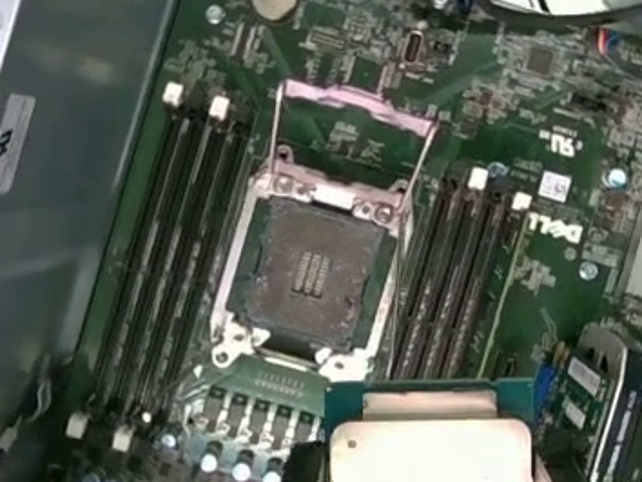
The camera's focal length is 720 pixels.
Of the two, the point at (17, 307) and the point at (205, 279), which is closest to the camera? Return JSON.

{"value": "point at (17, 307)"}

How far apart, point to point, are the point at (242, 374) and the point at (205, 279)? Answer in mm. Return JSON.

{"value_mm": 46}

How far into the scene is the point at (242, 374), counting from the camera? Answer in mm. Return JSON.

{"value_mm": 334}

Tell me how far into the scene the point at (58, 403) sits, measured from the camera. Answer in mm. Return JSON.

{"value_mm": 334}

Where along the depth axis is the point at (122, 245), counting from the camera? Answer in mm. Return JSON.

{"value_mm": 331}

